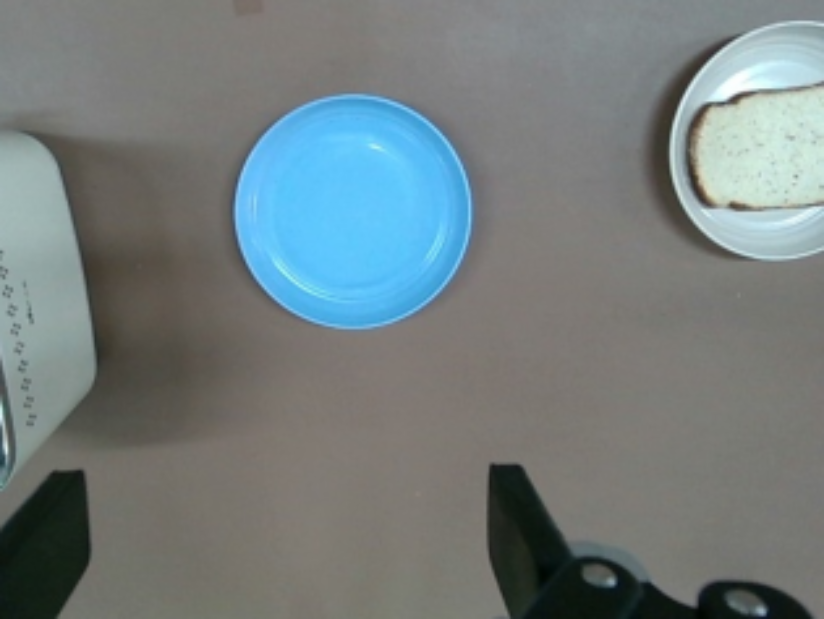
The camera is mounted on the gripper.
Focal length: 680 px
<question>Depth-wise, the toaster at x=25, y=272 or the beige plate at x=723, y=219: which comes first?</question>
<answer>The toaster</answer>
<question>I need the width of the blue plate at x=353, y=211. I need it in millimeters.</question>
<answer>201 millimeters</answer>
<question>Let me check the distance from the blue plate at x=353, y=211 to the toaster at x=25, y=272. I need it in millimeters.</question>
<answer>263 millimeters</answer>
